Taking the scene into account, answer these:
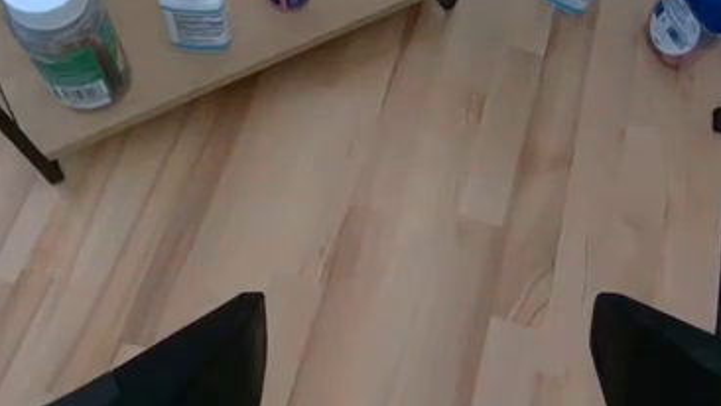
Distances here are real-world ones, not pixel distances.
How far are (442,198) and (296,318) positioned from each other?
0.165 metres

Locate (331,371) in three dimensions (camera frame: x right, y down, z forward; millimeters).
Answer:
(-22, 132, 499)

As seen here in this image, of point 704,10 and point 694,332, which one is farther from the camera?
point 704,10

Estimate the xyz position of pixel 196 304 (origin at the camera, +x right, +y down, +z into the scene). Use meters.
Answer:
(-0.130, 0.081, 0.509)

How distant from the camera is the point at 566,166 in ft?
1.930

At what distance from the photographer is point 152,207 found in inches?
21.08

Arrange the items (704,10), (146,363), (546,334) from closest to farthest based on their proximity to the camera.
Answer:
(146,363)
(546,334)
(704,10)

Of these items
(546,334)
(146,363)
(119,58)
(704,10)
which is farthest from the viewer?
(704,10)

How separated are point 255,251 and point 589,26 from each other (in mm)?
410

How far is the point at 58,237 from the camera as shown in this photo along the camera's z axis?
0.519 metres

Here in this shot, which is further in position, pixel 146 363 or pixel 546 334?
pixel 546 334

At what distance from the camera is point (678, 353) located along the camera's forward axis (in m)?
0.080

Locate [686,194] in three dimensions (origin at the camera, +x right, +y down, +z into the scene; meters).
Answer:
(0.307, -0.008, 0.590)

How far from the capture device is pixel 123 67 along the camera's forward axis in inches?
19.97

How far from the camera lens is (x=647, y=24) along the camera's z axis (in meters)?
0.660

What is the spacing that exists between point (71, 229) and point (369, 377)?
0.268m

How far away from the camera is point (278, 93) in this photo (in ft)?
1.924

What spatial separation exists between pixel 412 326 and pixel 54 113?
13.05 inches

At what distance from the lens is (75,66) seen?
0.457m

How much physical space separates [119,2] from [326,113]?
19.9 centimetres

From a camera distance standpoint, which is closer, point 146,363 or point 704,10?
point 146,363

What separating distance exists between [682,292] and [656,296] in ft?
0.082

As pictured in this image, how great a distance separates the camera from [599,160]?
0.593 metres
